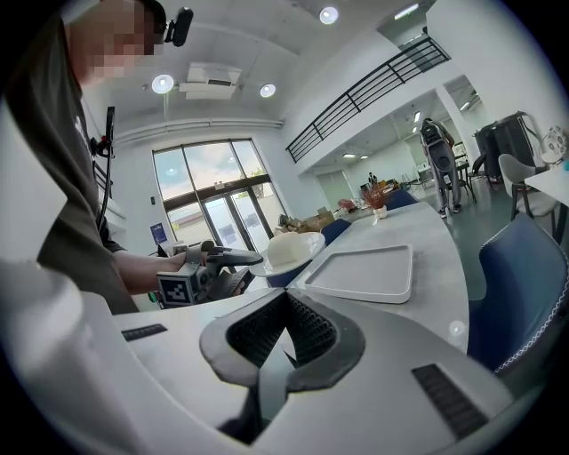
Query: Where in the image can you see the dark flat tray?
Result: not found
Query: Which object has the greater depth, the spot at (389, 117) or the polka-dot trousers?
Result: no polka-dot trousers in view
